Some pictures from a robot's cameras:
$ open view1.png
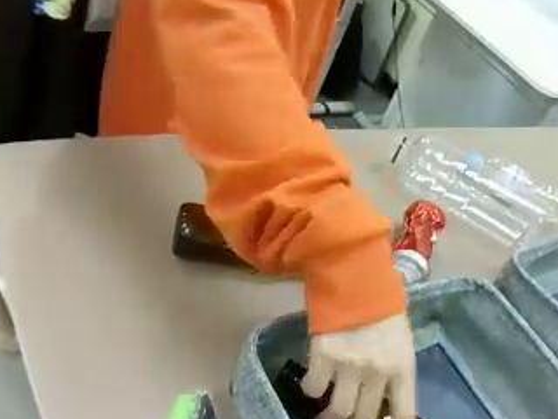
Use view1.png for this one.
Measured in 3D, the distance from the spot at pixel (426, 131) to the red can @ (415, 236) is 344 millimeters.
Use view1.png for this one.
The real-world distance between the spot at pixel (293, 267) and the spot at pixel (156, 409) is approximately 166 millimeters.
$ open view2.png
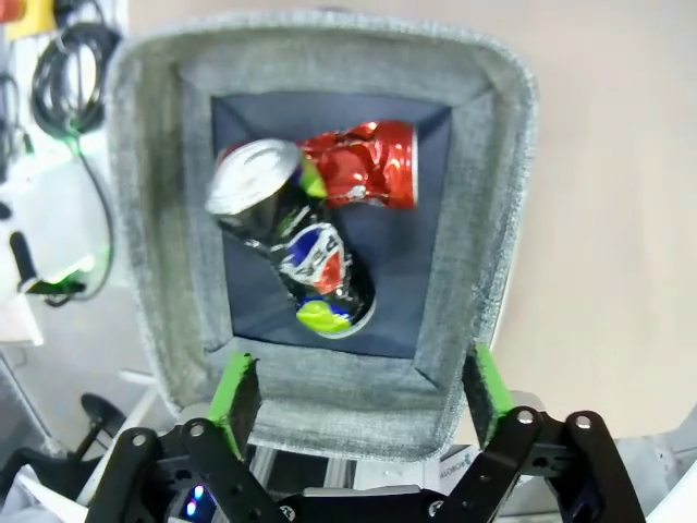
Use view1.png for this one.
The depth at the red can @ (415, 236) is 706 millimeters.
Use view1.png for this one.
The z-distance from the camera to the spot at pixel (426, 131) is 1000 millimeters.
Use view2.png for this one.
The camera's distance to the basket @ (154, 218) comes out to 238 millimeters.
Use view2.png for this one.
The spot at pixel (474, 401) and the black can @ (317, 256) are 134 millimeters apart.
